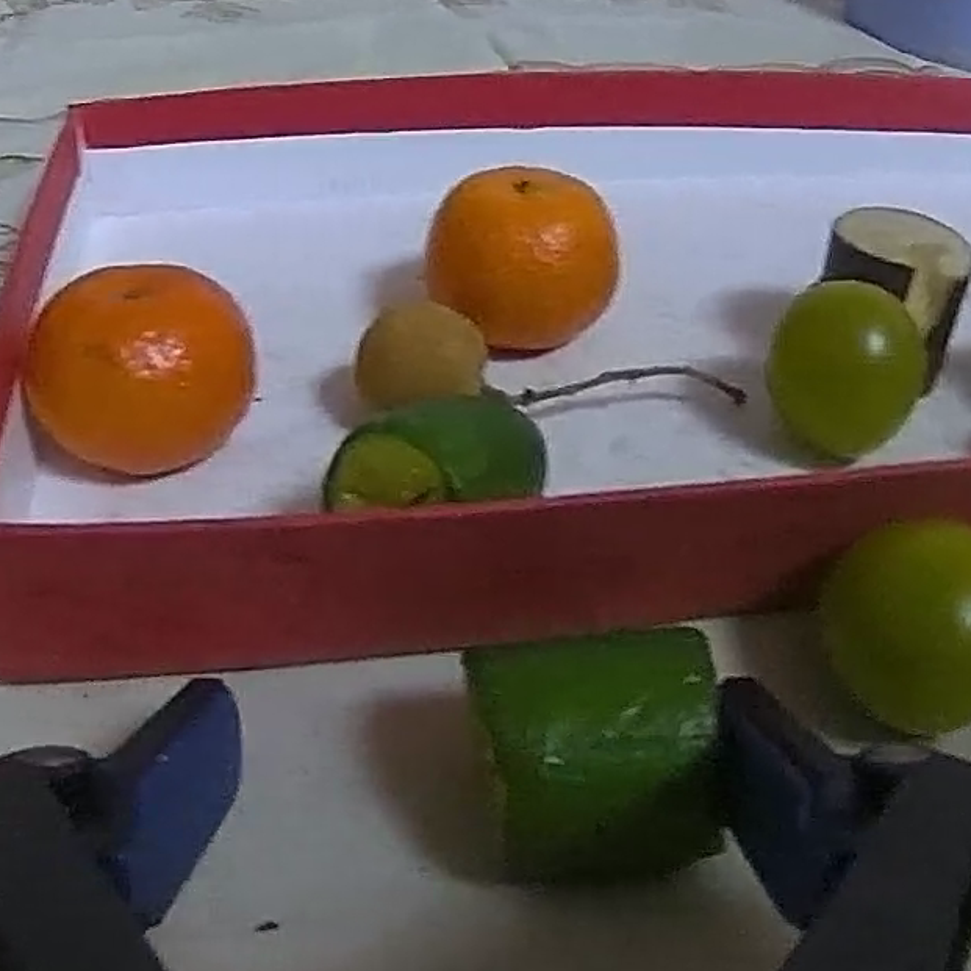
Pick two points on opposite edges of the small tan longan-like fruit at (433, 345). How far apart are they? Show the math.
True size: about 2.5 cm
Edge pixels: (354, 360), (482, 337)
Size in the image = sqrt((482 - 354)^2 + (360 - 337)^2) = 130 px
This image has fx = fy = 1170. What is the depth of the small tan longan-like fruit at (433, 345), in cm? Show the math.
Depth = focal length * true size / size in the image = 1170 * 2.5 / 130 = 22.5 cm
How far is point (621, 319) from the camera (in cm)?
27.9
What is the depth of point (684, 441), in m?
0.24
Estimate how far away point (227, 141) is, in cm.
31.9
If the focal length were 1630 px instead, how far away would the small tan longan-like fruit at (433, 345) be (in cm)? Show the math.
Depth = focal length * true size / size in the image = 1630 * 2.5 / 130 = 31.3 cm
